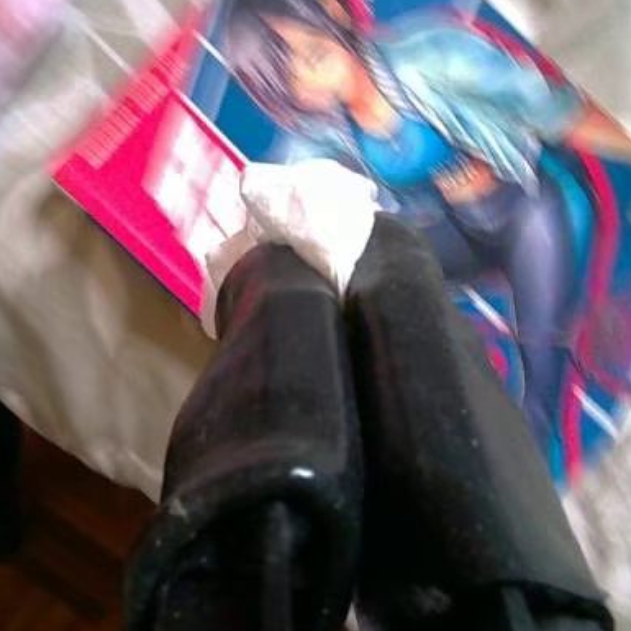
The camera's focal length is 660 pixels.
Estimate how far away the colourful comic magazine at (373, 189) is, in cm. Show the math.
Actual size ≈ 20.5 cm
Opposite edges: (196, 19), (623, 429)
Size in the image = sqrt((623 - 196)^2 + (429 - 19)^2) = 592 px
Depth = focal length * actual size / size in the image = 660 * 20.5 / 592 = 22.9 cm
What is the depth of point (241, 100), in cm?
22.2
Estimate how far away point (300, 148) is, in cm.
22.4
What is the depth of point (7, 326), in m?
0.246
